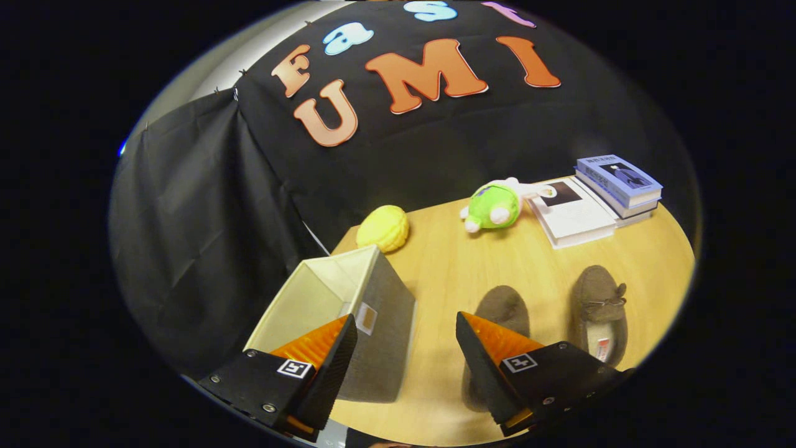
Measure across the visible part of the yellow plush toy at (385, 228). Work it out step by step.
True size: about 12.8 cm
Opposite edges: (362, 223), (408, 233)
Apparent size = sqrt((408 - 362)^2 + (233 - 223)^2) = 47 px
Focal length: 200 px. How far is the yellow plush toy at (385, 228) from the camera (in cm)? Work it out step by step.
Depth = focal length * true size / apparent size = 200 * 12.8 / 47 = 54.5 cm
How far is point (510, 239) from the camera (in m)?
0.394
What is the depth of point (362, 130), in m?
0.653
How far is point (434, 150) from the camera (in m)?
0.641
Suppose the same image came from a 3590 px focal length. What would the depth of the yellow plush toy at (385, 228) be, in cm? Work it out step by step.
Depth = focal length * true size / apparent size = 3590 * 12.8 / 47 = 977.7 cm
